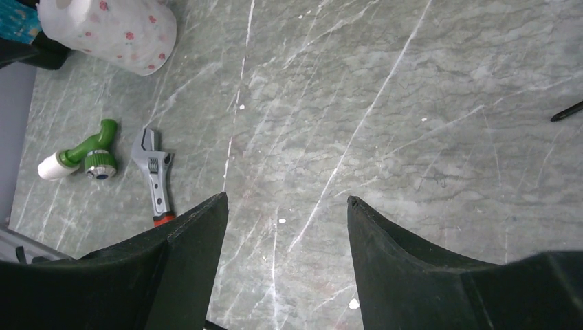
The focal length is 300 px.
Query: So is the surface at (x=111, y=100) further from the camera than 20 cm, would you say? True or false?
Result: true
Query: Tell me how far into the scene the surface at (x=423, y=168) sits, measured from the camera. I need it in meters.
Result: 0.26 m
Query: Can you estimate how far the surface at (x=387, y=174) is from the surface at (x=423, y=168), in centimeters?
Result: 3 cm
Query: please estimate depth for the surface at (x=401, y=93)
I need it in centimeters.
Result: 28 cm
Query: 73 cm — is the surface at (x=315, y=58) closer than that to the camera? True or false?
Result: true
